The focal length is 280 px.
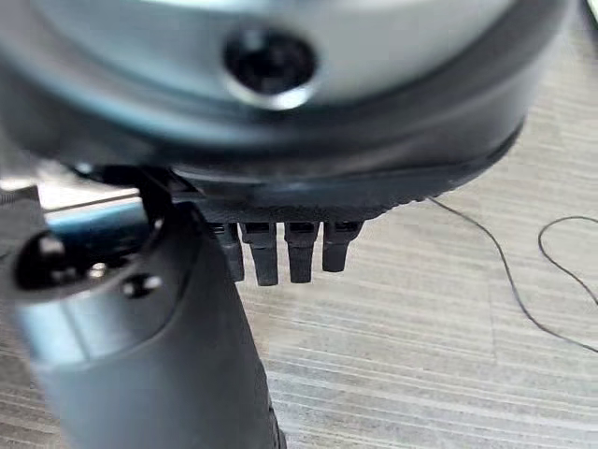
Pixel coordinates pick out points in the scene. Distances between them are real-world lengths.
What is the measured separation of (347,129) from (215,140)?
2.3 centimetres

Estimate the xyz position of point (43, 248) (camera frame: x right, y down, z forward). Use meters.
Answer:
(-0.046, 0.002, 0.051)

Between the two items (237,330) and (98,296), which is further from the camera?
(237,330)

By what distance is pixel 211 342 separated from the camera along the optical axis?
0.199ft

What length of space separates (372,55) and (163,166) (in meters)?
0.04

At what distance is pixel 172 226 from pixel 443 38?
0.06m

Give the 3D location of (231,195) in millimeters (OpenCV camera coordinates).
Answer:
(-15, -9, 64)

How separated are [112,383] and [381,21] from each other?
0.237ft

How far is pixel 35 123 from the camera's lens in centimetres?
4.5

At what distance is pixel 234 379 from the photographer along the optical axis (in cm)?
6.9

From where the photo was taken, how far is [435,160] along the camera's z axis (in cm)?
6.0

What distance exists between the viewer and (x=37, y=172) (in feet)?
0.17

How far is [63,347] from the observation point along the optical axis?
1.77 inches

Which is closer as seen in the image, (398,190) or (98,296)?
(98,296)

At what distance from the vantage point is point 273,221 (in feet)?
0.31

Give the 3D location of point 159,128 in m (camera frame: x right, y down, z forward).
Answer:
(-0.023, -0.018, 0.047)

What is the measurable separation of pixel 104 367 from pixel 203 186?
1.45 inches

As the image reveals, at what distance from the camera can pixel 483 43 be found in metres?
0.04

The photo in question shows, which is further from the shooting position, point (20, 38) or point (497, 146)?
point (497, 146)

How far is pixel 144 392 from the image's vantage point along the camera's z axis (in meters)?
0.05

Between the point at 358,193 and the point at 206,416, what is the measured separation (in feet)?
0.20
